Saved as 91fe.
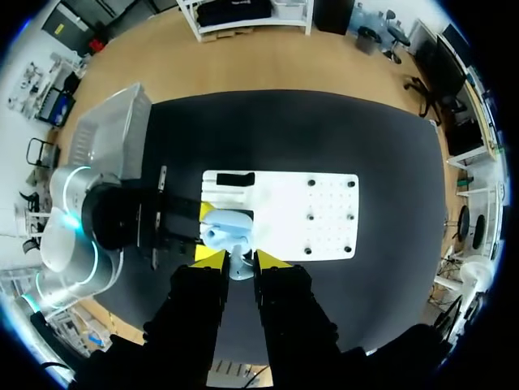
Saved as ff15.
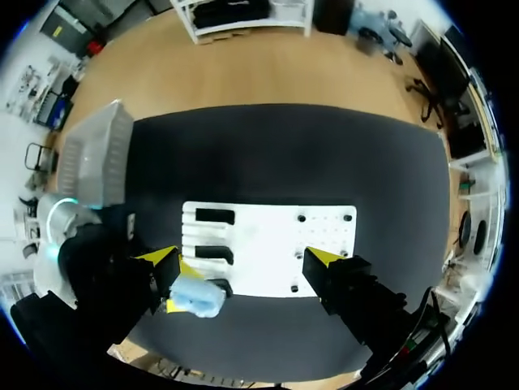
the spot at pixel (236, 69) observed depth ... 113.8 cm.
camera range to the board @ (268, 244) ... 26.0 cm.
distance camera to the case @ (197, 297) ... 11.8 cm.
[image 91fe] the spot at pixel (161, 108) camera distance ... 35.7 cm.
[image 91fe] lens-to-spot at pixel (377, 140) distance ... 28.1 cm.
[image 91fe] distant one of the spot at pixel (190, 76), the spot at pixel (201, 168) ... The spot at pixel (190, 76).
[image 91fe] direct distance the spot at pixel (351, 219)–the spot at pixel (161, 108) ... 48.9 cm.
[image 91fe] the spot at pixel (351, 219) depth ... 27.1 cm.
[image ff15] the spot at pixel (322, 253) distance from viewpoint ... 8.8 cm.
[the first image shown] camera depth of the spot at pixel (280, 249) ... 28.7 cm.
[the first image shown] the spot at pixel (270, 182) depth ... 30.0 cm.
